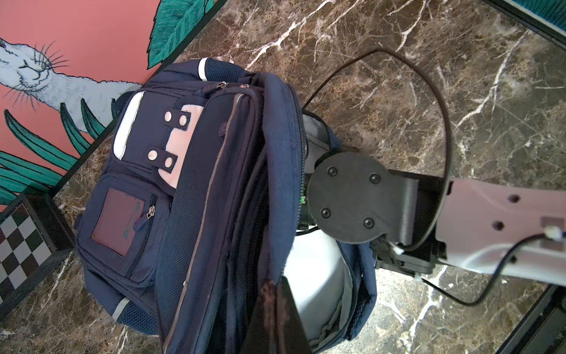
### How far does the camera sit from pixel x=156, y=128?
Approximately 31 centimetres.

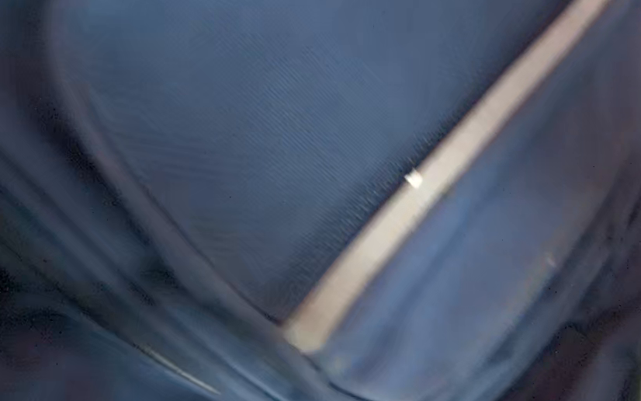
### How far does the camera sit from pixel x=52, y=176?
Approximately 12 centimetres.

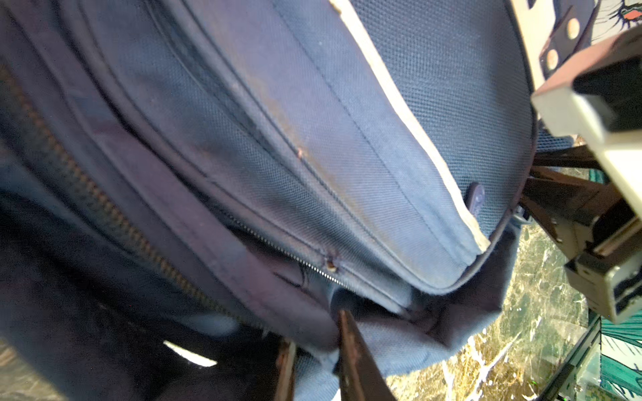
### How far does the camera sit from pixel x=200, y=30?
Approximately 6 centimetres.

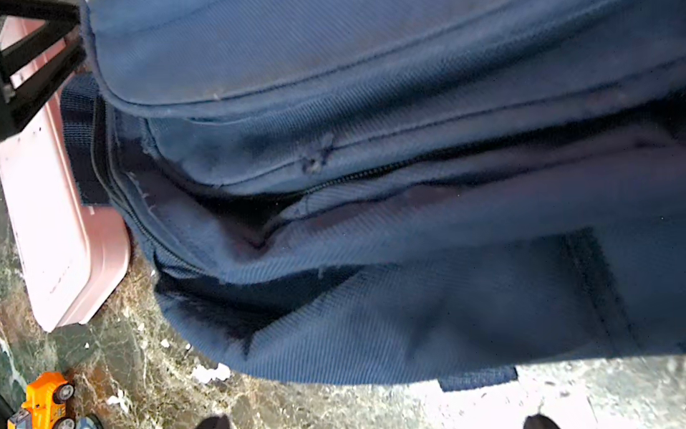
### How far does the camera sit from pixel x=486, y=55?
Approximately 10 centimetres.

